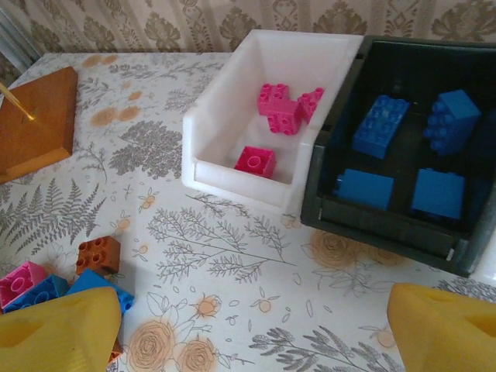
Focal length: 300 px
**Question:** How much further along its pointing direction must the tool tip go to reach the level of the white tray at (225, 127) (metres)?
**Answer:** 0.244 metres.

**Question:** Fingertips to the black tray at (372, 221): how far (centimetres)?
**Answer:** 15.3 centimetres.

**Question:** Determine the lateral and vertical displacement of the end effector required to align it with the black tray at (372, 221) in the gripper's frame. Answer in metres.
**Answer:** 0.088 metres to the right and 0.044 metres down.

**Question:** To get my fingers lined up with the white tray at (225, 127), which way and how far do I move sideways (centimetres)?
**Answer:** 2.6 centimetres to the left.

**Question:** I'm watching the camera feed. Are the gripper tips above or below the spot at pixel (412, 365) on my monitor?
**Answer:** Above.

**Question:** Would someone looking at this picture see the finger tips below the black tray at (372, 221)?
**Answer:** Yes.

